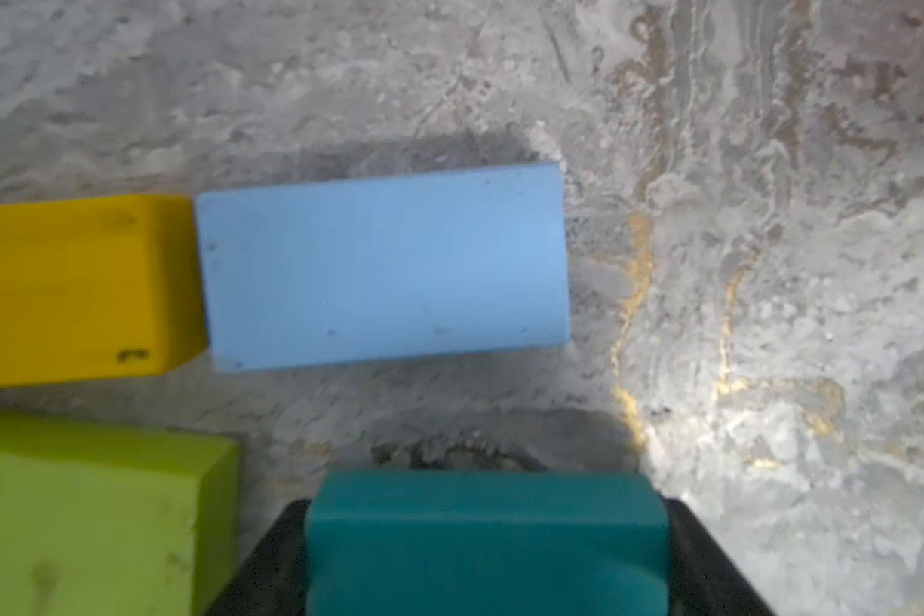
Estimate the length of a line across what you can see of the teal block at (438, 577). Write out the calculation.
Real span ≈ 5.7 cm
Endpoints: (307, 575), (666, 582)
Span in the image = √((666 − 307)² + (582 − 575)²) = 359 px
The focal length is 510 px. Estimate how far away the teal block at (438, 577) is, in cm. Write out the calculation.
Distance = focal length × real span ÷ span in the image = 510 × 5.7 ÷ 359 = 8.1 cm
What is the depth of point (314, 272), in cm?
8.4
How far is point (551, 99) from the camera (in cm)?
9.6
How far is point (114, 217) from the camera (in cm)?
8.4
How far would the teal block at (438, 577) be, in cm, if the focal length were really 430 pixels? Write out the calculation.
Distance = focal length × real span ÷ span in the image = 430 × 5.7 ÷ 359 = 6.8 cm
